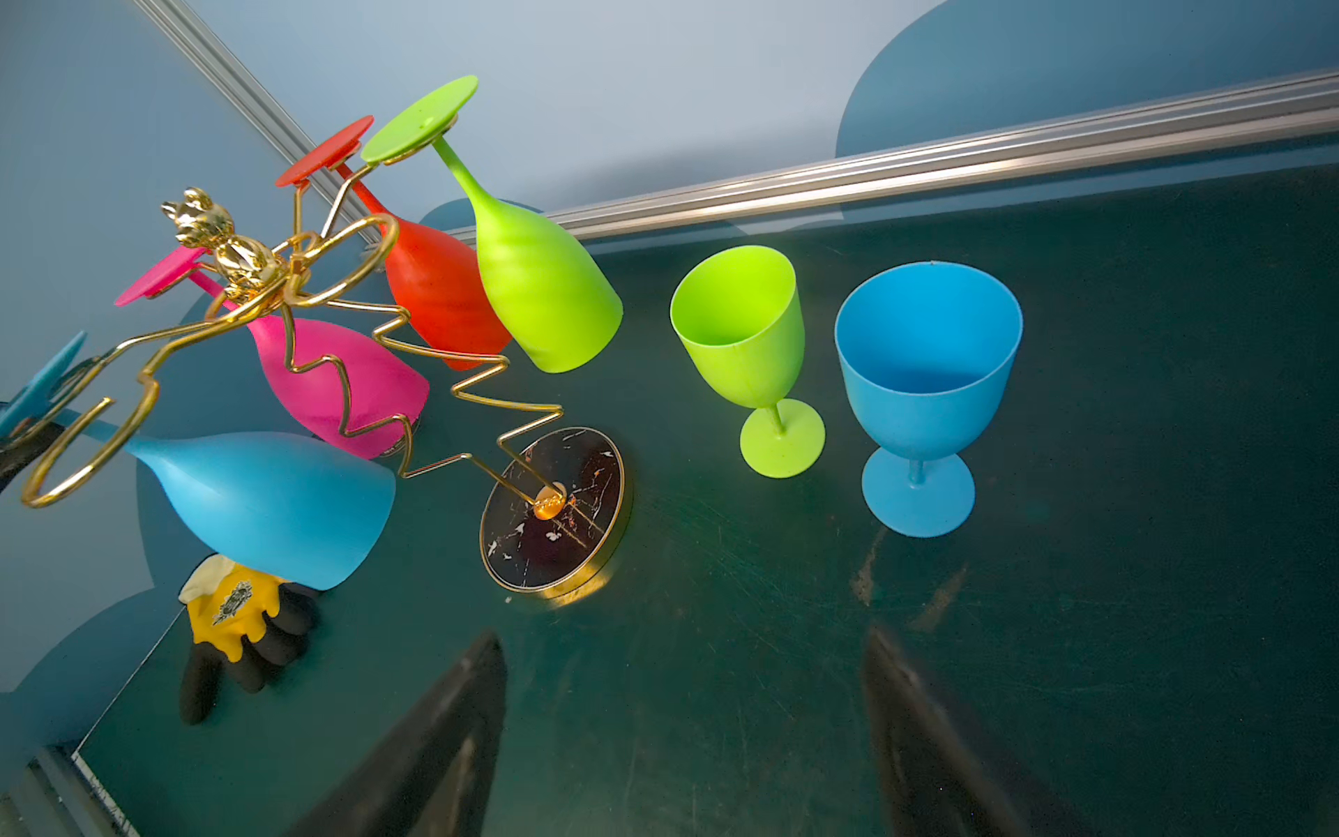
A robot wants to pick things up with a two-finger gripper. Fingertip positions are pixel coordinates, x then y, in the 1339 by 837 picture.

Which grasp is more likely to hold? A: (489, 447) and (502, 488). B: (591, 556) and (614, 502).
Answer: A

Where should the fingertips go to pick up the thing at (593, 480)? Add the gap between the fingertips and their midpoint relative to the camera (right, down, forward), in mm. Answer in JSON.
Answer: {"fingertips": [[481, 503], [510, 447]], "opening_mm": 49, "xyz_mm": [-148, 72, 394]}

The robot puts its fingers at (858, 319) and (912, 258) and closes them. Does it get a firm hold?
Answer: No

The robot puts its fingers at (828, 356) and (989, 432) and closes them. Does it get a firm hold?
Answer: Yes

